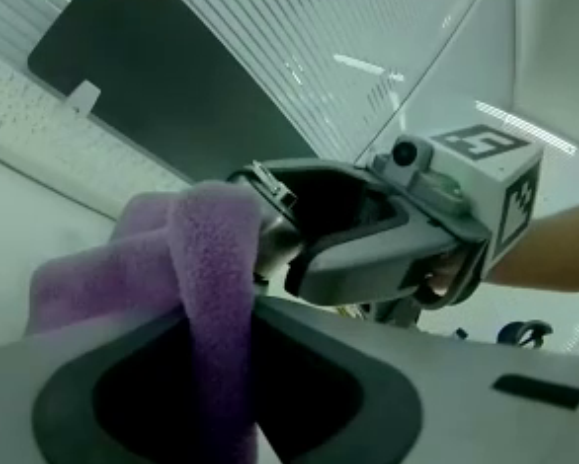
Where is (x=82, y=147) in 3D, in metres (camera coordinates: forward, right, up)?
(0.243, -0.207, 0.078)

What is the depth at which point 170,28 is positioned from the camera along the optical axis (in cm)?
36.3

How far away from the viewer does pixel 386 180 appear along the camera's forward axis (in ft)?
0.70

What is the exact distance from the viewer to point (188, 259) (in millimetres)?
96

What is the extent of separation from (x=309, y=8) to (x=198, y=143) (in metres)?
0.39

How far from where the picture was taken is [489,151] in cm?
18.2

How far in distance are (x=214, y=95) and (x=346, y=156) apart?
546 mm

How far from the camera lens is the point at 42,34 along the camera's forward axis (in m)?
0.28

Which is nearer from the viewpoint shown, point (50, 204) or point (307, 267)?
point (307, 267)

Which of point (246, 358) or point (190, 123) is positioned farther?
point (190, 123)

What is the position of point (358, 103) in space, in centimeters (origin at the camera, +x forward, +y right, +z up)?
(82.1, 21.3, 36.1)

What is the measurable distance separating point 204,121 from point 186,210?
0.48 metres

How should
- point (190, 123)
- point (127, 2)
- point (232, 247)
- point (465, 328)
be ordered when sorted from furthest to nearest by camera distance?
point (465, 328), point (190, 123), point (127, 2), point (232, 247)

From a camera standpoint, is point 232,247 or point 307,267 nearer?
point 232,247

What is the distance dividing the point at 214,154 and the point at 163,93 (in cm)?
17.8

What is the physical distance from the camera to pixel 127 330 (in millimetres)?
80

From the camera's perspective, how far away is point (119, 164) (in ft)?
0.97

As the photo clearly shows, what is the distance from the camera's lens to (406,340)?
0.08 meters

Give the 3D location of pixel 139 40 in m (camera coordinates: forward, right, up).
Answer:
(0.346, -0.220, 0.285)

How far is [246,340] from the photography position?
0.334ft

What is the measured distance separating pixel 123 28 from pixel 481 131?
0.46m

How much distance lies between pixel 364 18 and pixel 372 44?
0.08 metres

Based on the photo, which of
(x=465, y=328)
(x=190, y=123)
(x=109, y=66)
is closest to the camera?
(x=109, y=66)
